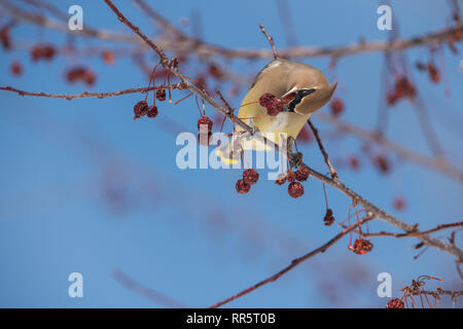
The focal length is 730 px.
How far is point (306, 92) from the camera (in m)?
0.621
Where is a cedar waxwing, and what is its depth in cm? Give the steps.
Position in the image: (292, 111)
Edges: (219, 156), (318, 70)
Size in the image = sqrt((318 - 219)**2 + (156 - 70)**2) = 131 px
Physical size ~ 11.3 cm
Distance from the camera = focal length * physical size / size in the image = 730 * 11.3 / 131 = 63.0 cm
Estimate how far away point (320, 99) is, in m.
0.611
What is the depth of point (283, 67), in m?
0.642
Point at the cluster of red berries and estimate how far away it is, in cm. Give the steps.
Position in the image: (147, 108)
Edges: (134, 118), (165, 94)
Size in the image = sqrt((165 - 134)**2 + (118 - 94)**2) = 39 px
Physical size ~ 2.6 cm
Distance from the camera = focal length * physical size / size in the image = 730 * 2.6 / 39 = 48.7 cm
